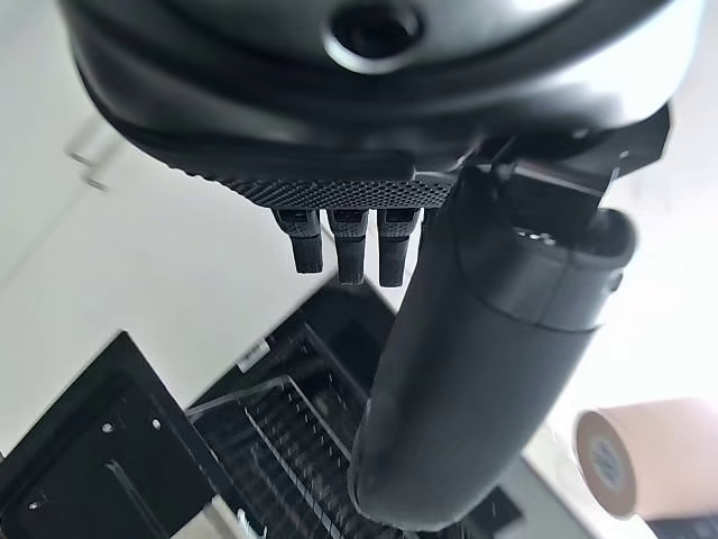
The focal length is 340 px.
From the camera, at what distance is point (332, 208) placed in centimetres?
9.8

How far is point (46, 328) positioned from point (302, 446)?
472 mm

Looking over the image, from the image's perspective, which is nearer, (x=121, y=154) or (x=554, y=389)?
(x=554, y=389)

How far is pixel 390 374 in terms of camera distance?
76mm

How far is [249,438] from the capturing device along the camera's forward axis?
48.9 cm

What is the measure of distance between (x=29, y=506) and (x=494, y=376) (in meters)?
0.820

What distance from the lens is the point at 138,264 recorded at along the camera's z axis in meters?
0.534

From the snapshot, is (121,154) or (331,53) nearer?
(331,53)

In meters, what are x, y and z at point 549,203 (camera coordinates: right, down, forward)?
(0.027, -0.012, 0.053)

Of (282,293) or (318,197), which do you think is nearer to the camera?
(318,197)

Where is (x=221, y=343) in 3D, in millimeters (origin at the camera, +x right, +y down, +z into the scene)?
(-227, 92, 501)

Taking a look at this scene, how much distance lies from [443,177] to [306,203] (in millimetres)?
43

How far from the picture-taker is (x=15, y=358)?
566 mm

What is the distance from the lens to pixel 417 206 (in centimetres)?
9.7

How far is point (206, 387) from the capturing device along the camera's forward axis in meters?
0.501

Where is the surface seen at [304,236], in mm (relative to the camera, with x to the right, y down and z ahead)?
(-29, -18, 140)

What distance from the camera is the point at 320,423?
480 mm

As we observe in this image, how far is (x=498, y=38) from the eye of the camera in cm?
4.1

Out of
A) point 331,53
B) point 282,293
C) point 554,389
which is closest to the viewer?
point 331,53

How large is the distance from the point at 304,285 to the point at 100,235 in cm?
36.0

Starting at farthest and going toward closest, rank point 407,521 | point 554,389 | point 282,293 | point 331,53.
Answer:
point 282,293 > point 407,521 > point 554,389 > point 331,53

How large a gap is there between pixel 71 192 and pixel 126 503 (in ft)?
1.647

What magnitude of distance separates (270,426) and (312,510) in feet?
0.421
